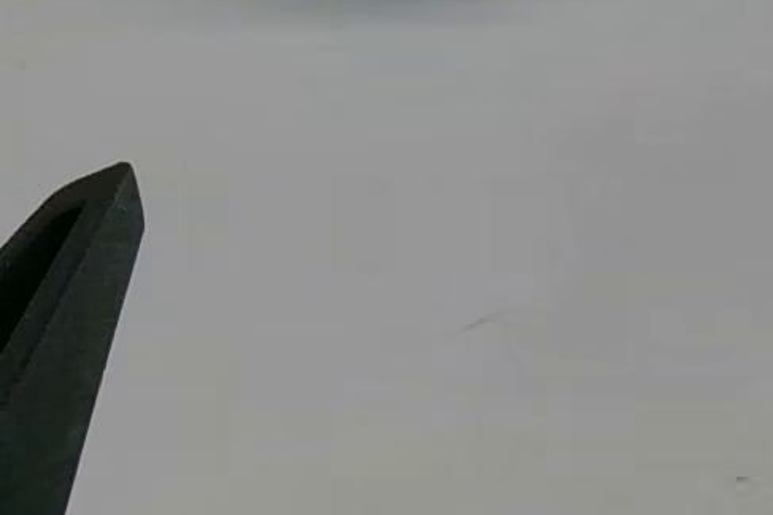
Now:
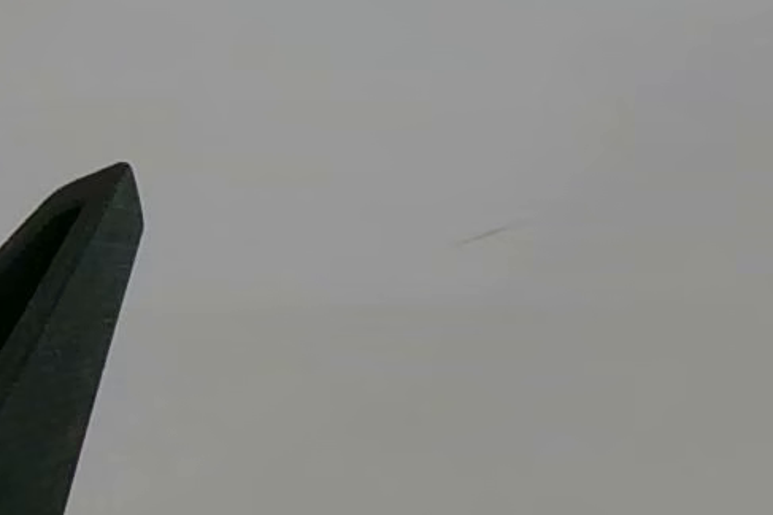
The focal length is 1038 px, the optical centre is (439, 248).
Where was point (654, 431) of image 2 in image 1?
[628, 508]
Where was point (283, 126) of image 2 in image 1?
[309, 209]
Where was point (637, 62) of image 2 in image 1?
[620, 134]
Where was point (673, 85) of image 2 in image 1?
[652, 158]
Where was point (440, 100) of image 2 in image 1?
[446, 179]
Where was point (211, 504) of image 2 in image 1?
out of view
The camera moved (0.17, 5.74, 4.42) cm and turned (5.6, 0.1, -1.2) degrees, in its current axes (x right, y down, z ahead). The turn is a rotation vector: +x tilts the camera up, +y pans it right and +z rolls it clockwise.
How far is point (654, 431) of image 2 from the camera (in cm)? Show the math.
Same point in image 1: (628, 508)
Lens distortion: small
Without the rotation = (628, 508) rotated by (-5.6, -0.1, 1.2) degrees = (625, 623)
Parallax in y = 623 - 431 = 192 px
Pixels from centre = 623 - 248 = 375 px
Depth = (focal length * move down - pixels from centre * move ahead) / parallax = (1038 * 5.74 - 375 * 4.42) / 192 = (5958.12 - 1657.5) / 192 = 4300.62 / 192 = 22.4 cm
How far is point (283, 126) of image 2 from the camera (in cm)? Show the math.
Same point in image 1: (309, 209)
Lens distortion: small
Without the rotation = (309, 209) rotated by (-5.6, -0.1, 1.2) degrees = (307, 308)
Parallax in y = 308 - 126 = 182 px
Pixels from centre = 308 - 248 = 60 px
Depth = (focal length * move down - pixels from centre * move ahead) / parallax = (1038 * 5.74 - 60 * 4.42) / 182 = (5958.12 - 265.2) / 182 = 5692.92 / 182 = 31.3 cm
